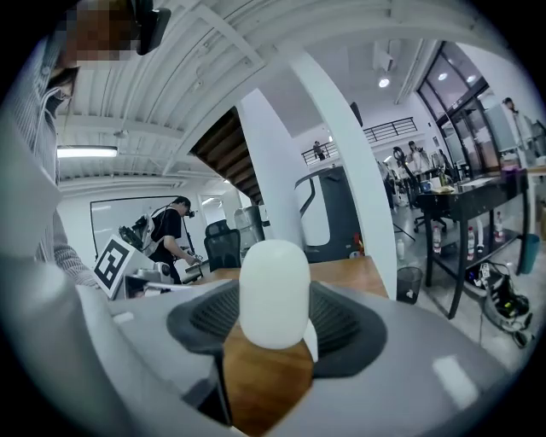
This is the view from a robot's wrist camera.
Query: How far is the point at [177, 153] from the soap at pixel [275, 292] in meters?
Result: 2.75
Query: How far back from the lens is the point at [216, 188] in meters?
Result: 4.06
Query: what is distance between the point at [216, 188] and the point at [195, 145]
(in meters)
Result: 2.02
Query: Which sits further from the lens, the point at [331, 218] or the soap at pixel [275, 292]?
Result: point at [331, 218]
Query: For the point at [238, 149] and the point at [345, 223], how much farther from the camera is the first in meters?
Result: 1.04
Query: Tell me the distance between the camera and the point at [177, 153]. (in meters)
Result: 1.85
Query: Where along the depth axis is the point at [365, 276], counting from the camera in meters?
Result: 0.35
